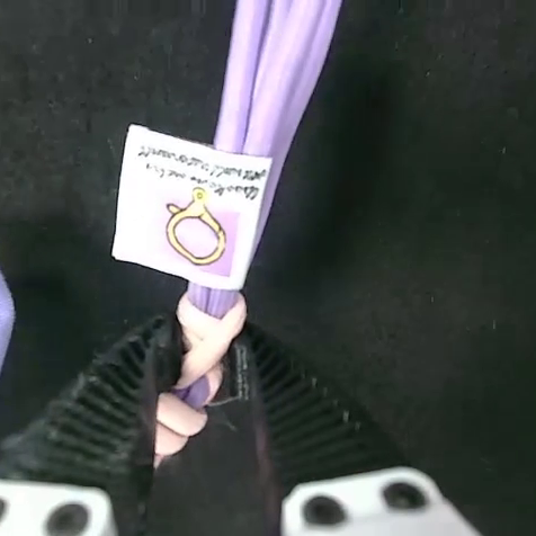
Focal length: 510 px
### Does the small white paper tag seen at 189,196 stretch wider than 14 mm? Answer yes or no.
yes

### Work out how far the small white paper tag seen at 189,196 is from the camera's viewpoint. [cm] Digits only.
10.4

